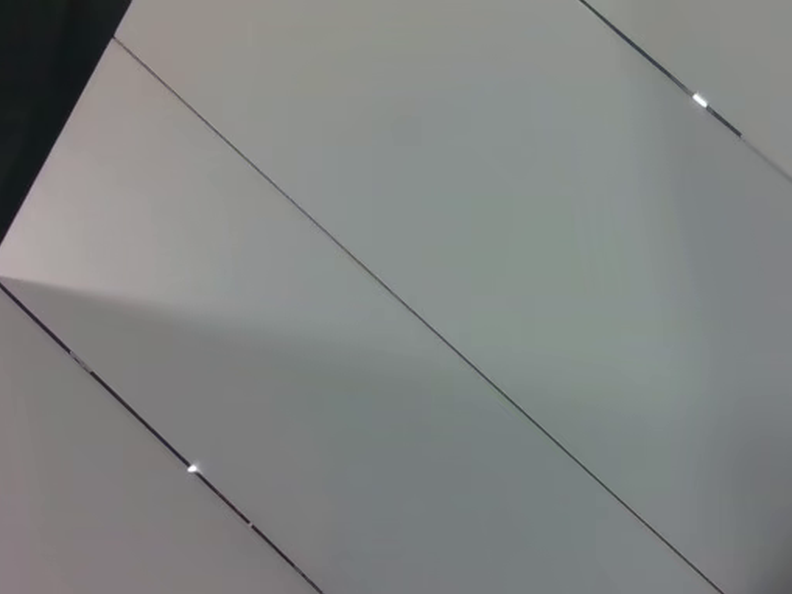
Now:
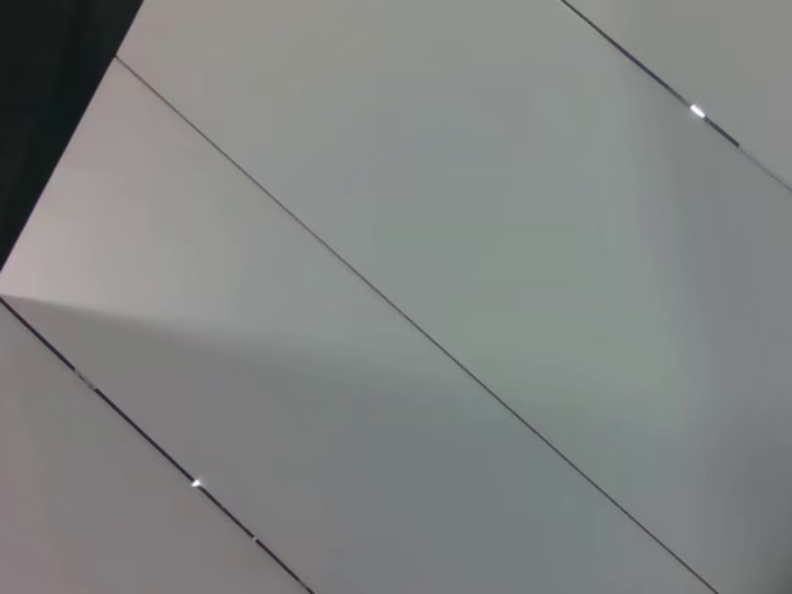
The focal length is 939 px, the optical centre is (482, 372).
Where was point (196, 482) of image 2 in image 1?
[192, 468]
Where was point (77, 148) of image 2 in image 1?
[74, 130]
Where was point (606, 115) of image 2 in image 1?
[608, 104]
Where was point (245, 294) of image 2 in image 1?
[242, 279]
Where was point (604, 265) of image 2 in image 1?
[604, 254]
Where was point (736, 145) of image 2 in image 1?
[739, 135]
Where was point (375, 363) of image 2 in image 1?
[373, 350]
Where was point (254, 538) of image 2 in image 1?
[250, 525]
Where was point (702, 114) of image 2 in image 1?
[704, 103]
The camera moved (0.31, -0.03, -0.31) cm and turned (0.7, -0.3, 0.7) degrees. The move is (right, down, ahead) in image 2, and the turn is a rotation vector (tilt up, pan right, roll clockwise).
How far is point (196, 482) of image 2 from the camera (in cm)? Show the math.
In image 1: (192, 468)
Lens distortion: small
With the camera's turn undone = (192, 468) rotated by (-0.7, 0.3, -0.7) degrees = (198, 483)
Shift in x = 198 − 196 = 2 px, too small to triangulate
Depth ≈ 113.5 cm
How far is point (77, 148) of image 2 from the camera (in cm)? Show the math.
In image 1: (74, 130)
Lens distortion: small
With the camera's turn undone = (74, 130) rotated by (-0.7, 0.3, -0.7) degrees = (78, 148)
Shift in x = 78 − 77 = 1 px, too small to triangulate
Depth ≈ 108.6 cm
